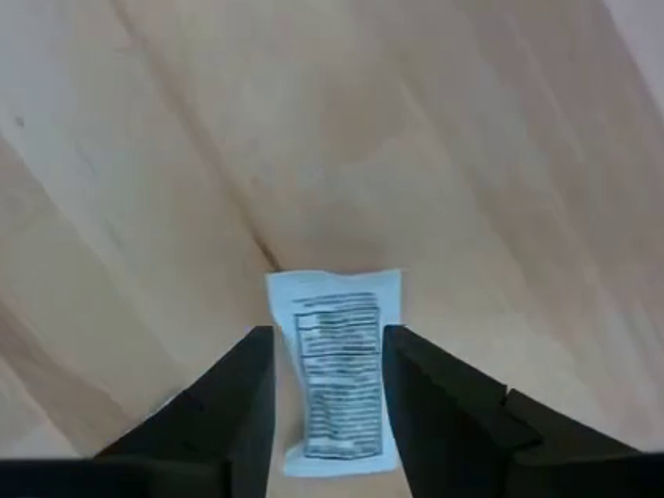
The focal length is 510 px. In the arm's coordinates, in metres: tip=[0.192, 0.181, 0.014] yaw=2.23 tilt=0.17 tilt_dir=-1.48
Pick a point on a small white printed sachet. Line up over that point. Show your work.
Small white printed sachet: pixel (335, 368)
Spot straight below the gripper: (347, 317)
Offset right in the image ≈ -0.002 m
Offset up in the image ≈ -0.015 m
Image right, in the arm's axes = (cos(yaw), sin(yaw)) = (cos(2.23), sin(2.23)) = (-0.612, 0.790)
Image up, in the arm's axes = (-sin(yaw), cos(yaw)) = (-0.790, -0.612)
Move = offset right × image right + offset up × image up = -0.002 × (-0.612, 0.790) + (-0.015) × (-0.790, -0.612) = (0.013, 0.008) m
New position = tip + move = (0.192, 0.181) + (0.013, 0.008) = (0.205, 0.189) m
Distance to move = √(0.013² + 0.008²) = 0.015 m
Lined up already (within 0.02 m)? 0.015 < 0.02, so yes
